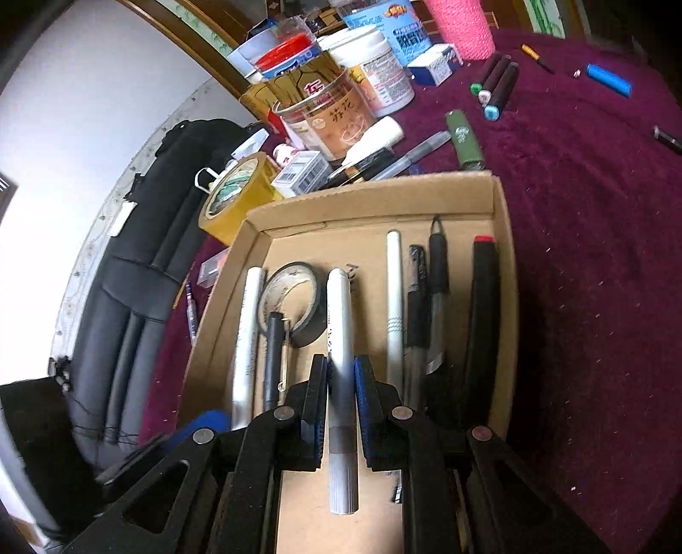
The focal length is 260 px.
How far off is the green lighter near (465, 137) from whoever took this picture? roughly 163 mm
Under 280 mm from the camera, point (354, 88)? yes
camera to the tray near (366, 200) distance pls roughly 161 mm
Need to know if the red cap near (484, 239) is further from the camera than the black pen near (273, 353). no
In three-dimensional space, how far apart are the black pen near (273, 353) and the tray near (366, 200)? roughly 112 mm
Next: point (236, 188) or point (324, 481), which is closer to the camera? point (324, 481)
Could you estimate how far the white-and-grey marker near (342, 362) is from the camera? roughly 116 mm
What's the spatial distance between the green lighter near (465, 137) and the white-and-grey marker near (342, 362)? roughly 192 mm
